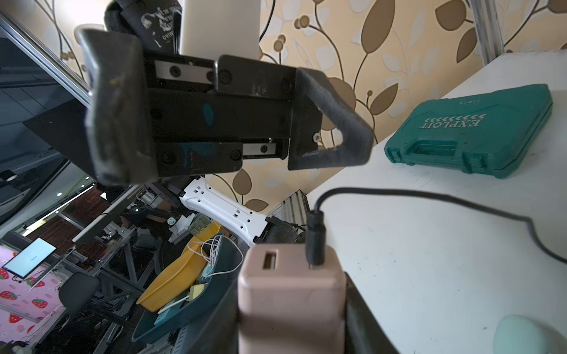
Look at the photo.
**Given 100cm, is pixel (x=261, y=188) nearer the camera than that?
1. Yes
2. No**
1.

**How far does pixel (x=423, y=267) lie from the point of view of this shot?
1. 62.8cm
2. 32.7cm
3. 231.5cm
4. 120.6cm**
2.

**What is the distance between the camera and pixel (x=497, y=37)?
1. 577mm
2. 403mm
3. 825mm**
1.

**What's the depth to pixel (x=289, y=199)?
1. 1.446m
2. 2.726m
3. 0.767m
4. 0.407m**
3.

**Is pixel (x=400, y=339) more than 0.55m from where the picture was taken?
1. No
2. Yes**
1.

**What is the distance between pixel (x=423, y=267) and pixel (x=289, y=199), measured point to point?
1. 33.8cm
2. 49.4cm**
2.

